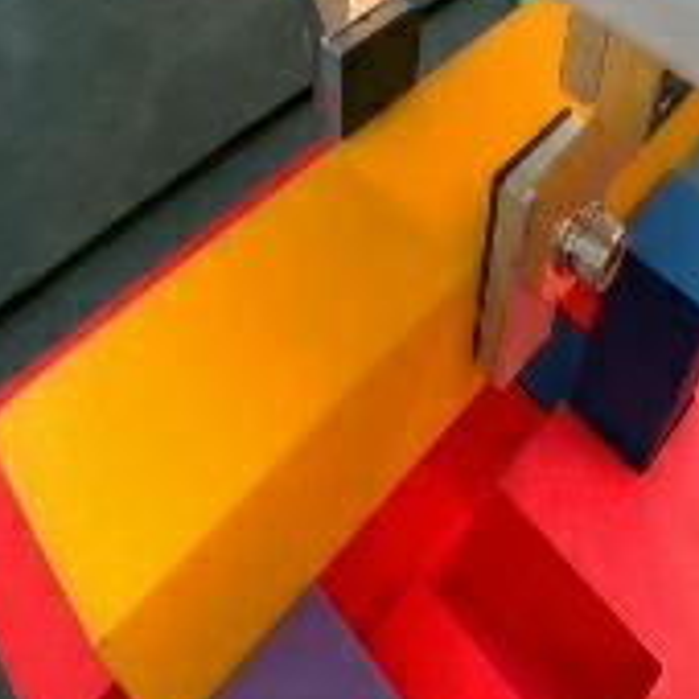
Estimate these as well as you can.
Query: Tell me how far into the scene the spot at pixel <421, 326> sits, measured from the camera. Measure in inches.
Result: 4.4 inches
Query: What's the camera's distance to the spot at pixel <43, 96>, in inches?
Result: 12.5 inches
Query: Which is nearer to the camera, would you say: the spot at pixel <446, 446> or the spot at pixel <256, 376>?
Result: The spot at pixel <256, 376>
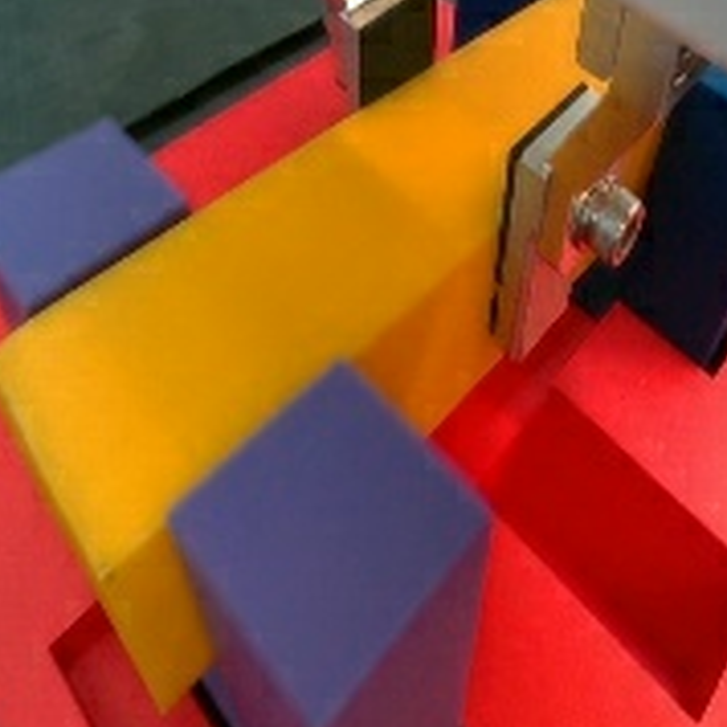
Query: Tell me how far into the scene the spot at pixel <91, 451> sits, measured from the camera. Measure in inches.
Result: 3.5 inches
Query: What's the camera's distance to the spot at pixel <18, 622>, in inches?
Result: 5.4 inches
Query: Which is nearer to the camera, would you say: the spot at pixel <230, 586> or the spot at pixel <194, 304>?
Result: The spot at pixel <230, 586>
